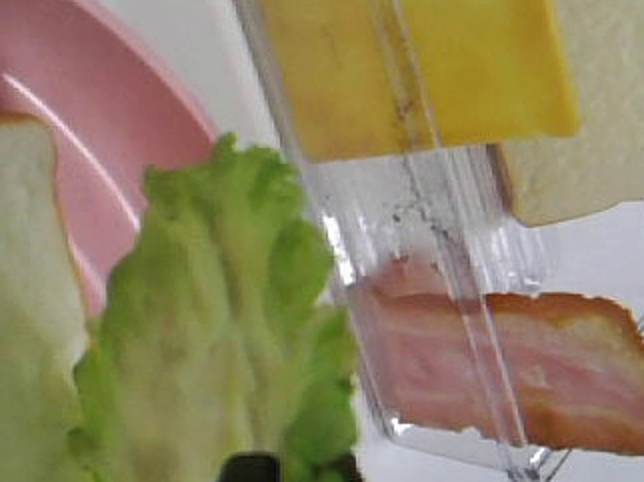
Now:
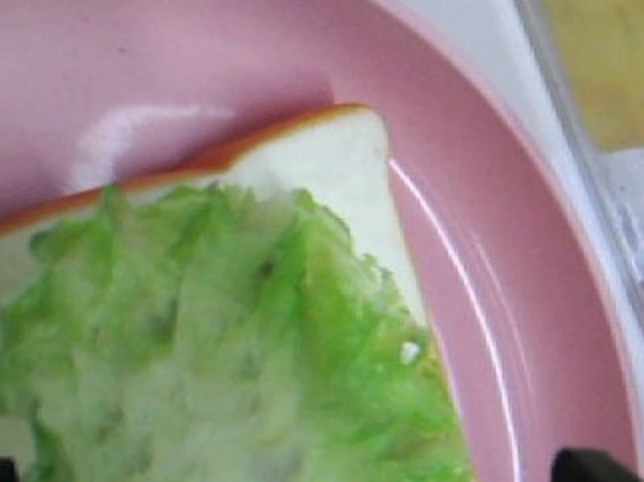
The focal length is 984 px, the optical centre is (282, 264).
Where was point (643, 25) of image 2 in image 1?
[345, 46]
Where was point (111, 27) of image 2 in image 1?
out of view
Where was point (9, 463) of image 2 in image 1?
on the gripper
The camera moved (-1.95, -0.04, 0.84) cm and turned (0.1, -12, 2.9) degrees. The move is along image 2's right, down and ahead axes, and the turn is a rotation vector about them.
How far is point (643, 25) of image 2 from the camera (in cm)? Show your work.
Same point in image 1: (345, 46)
Lens distortion: small
With the camera's turn undone = (345, 46) rotated by (-0.1, 12, -2.9) degrees = (546, 32)
Disparity in x = 546 - 643 = -97 px
Pixels from centre = 546 - 282 = 264 px
Depth = (focal length · move right - pixels from centre · move ahead) / disparity = (984 · (-1.95) - 264 · 0.84) / (-97) = (-1918.8 - 221.76) / (-97) = -2140.56 / (-97) = 22.1 cm
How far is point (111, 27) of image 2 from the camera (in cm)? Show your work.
Same point in image 1: out of view, so can't triangulate
Depth ≈ 16.9 cm
